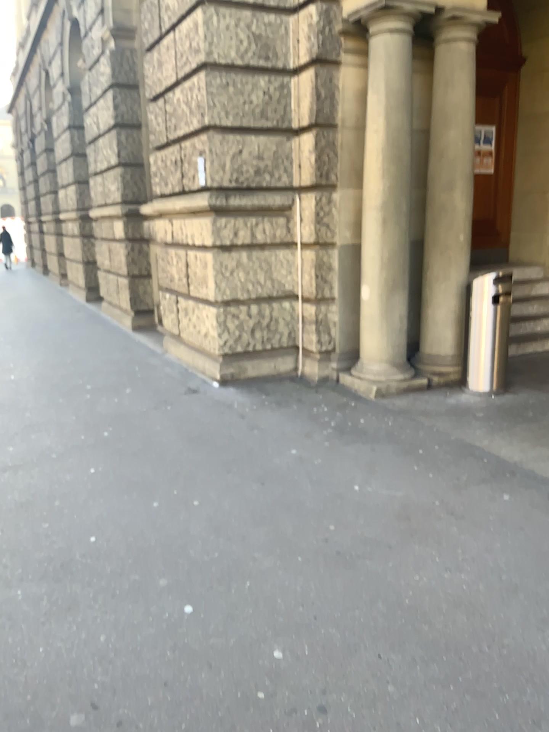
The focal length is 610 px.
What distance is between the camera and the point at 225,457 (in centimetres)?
408

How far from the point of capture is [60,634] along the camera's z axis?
2.35 metres

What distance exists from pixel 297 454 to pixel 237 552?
1271 millimetres

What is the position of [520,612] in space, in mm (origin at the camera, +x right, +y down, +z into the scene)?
(984, 1011, 2439)

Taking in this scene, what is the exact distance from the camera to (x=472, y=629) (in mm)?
2346

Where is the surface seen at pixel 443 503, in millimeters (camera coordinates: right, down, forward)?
(935, 800, 3373)

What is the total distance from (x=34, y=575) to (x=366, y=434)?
2.47m

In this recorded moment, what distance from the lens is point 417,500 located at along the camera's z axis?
3.42 m

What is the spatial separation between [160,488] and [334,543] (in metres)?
1.17

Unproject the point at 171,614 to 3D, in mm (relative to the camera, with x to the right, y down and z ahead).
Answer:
(-408, 1030, 2457)

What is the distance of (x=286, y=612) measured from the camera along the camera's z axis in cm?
247

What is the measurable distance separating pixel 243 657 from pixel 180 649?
0.78 feet

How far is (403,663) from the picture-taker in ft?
7.15

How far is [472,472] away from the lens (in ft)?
12.3

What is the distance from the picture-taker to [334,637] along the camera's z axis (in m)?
2.31

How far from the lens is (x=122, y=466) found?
3.96 metres

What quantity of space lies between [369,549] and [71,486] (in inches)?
72.1
